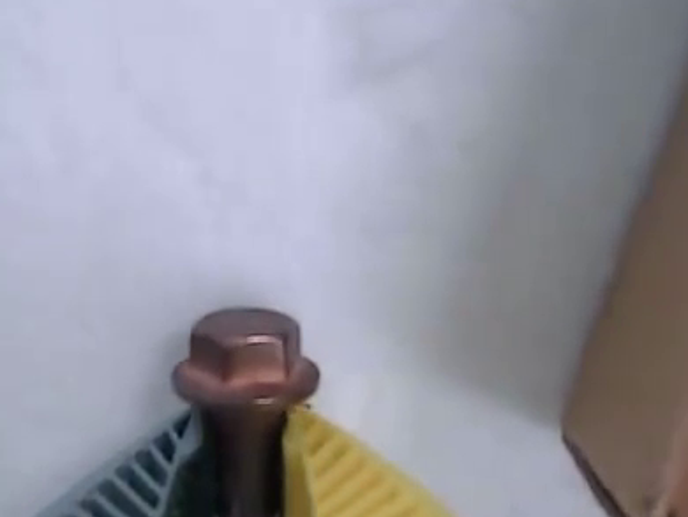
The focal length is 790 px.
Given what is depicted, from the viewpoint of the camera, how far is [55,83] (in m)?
0.13

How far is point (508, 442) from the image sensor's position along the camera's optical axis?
0.13 meters

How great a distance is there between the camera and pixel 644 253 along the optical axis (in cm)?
12.3

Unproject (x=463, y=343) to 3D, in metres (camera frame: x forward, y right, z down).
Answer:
(0.130, 0.019, 0.014)

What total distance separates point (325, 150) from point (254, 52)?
0.061 feet

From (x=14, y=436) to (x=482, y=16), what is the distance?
0.10 m

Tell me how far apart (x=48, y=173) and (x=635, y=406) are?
0.10 m

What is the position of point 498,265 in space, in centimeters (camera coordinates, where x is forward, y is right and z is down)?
(12.8, 2.4, 0.1)

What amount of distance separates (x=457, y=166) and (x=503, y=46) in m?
0.02

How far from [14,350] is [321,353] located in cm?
5.2

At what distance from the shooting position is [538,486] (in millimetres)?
133

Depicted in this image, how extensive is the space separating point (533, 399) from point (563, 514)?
2.0 cm

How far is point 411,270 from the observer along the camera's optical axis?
0.13 meters

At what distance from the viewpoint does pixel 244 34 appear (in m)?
0.12

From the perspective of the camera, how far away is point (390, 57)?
0.12 m

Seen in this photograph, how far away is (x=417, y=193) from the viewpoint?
12.6 cm

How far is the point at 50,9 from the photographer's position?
124mm

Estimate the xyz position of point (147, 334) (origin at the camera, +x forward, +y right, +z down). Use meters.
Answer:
(0.130, -0.033, 0.013)
